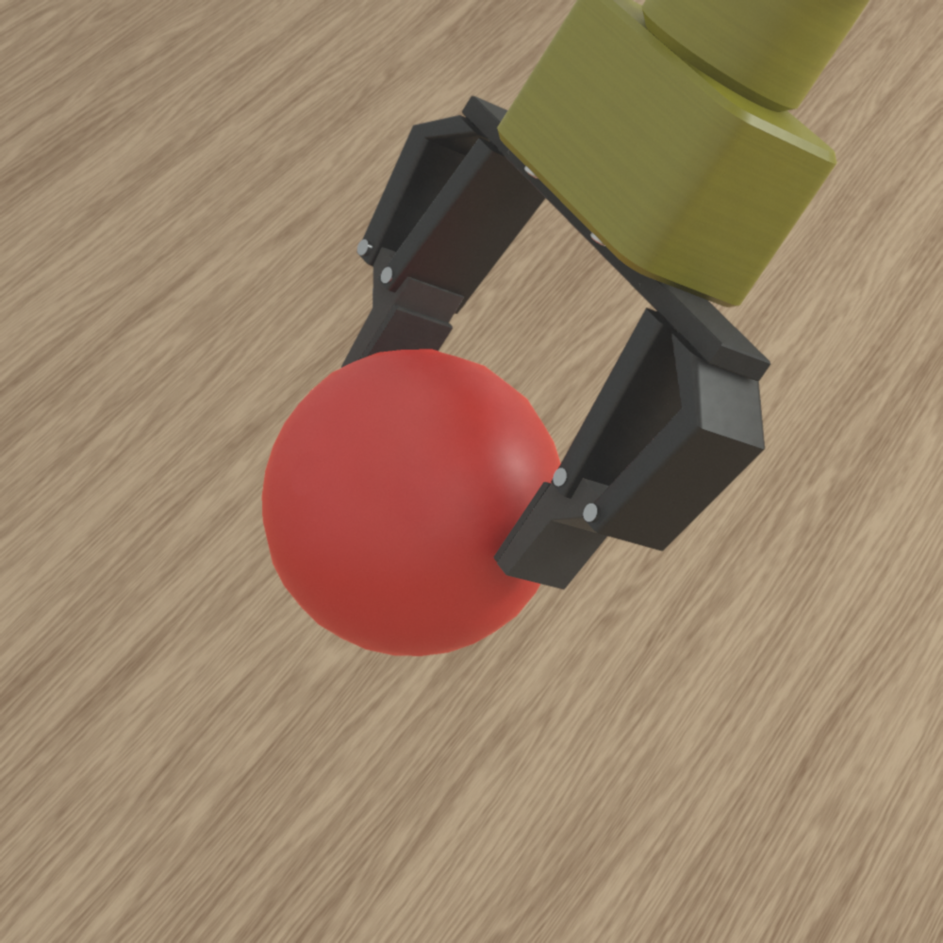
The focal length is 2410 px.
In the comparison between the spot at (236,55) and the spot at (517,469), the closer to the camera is the spot at (517,469).
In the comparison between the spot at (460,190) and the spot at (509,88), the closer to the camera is the spot at (460,190).
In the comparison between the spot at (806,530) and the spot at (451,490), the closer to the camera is the spot at (451,490).
